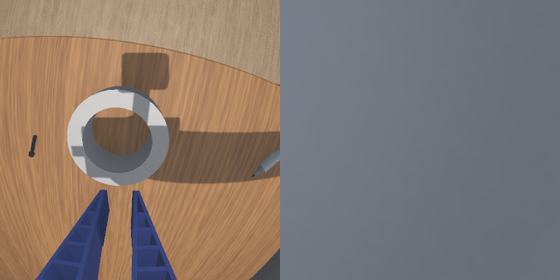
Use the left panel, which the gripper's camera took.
[request] Give the straight-line distance between the marker and the tool tip. Answer in cm.
[reply] 27.3
[request] Do we move right or left to line up with the bolt?
[reply] left
[request] how far is the roll of tape in front of gripper along the direction its pointing
Answer in cm.
[reply] 12.4
[request] Which way must you shift to be aligned with the roll of tape: left or right?
[reply] left
[request] Tell me how far into the scene the bolt sits, measured from the camera. Answer in cm.
[reply] 24.2
